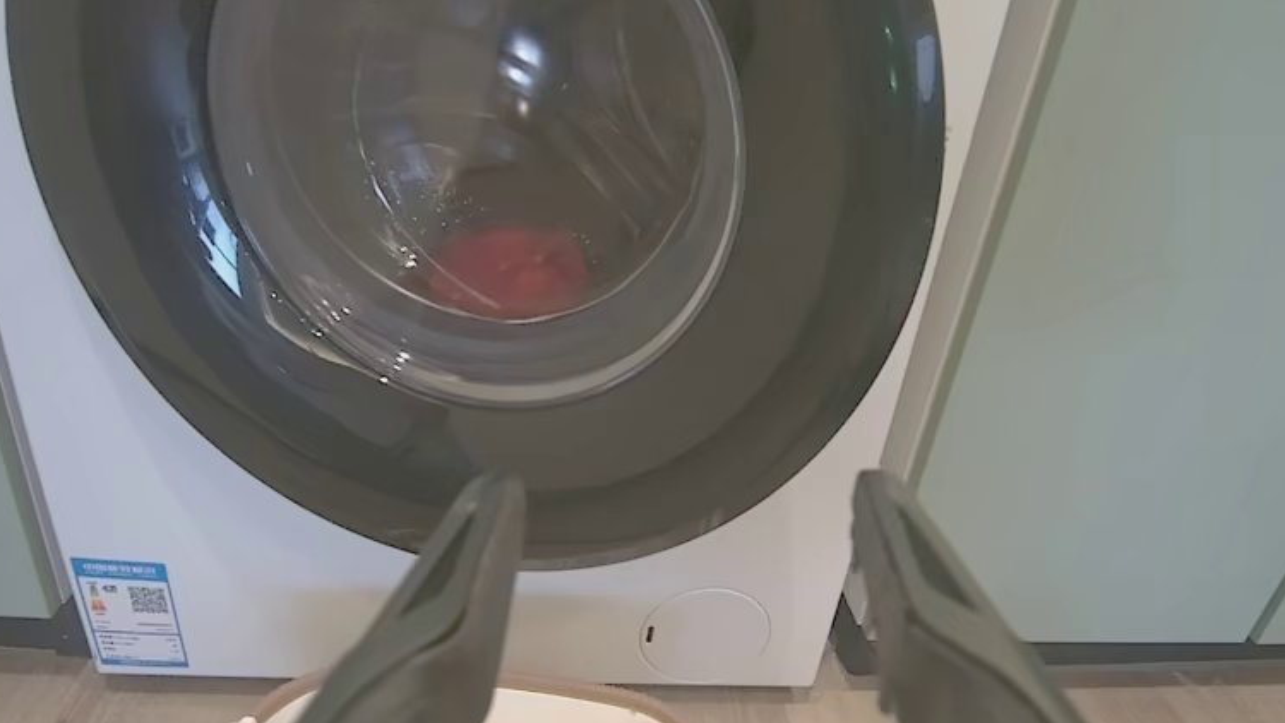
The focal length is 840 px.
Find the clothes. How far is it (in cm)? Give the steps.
Location: (508, 268)
Edges: (437, 278), (587, 265)
Span in pixels = sqrt((587 - 437)^2 + (278 - 265)^2) = 151 px
Actual span ≈ 10.1 cm
Depth = focal length * actual span / span in pixels = 840 * 10.1 / 151 = 56.2 cm
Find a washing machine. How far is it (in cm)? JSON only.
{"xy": [221, 578], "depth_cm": 63.6}
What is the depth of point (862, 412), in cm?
62.7
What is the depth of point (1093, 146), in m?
0.550
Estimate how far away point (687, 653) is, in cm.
73.2
